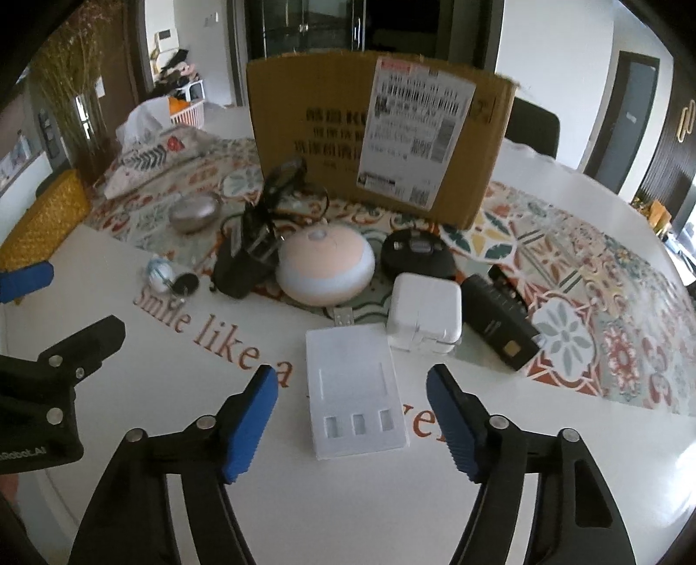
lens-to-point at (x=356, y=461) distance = 0.13 m
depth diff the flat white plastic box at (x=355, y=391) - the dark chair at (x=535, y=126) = -0.39 m
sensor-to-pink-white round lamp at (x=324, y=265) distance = 0.17 m
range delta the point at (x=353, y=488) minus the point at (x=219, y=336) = -0.05 m
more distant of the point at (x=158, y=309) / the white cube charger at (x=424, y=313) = The point at (x=158, y=309)
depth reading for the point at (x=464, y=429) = 0.07 m
